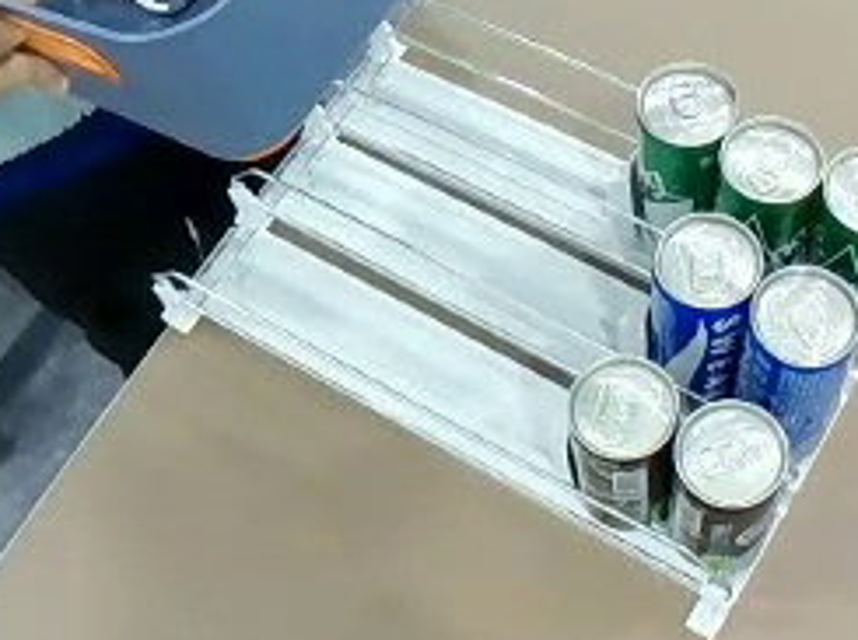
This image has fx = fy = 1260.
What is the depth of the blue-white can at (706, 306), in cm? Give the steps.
True span ~ 4.6 cm
Opposite edges: (653, 295), (749, 316)
Apparent span = sqrt((749 - 653)**2 + (316 - 295)**2) = 98 px
Depth = focal length * true span / apparent span = 1260 * 4.6 / 98 = 59.1 cm
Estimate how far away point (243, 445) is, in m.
0.728
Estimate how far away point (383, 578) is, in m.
0.682
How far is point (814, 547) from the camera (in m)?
0.652
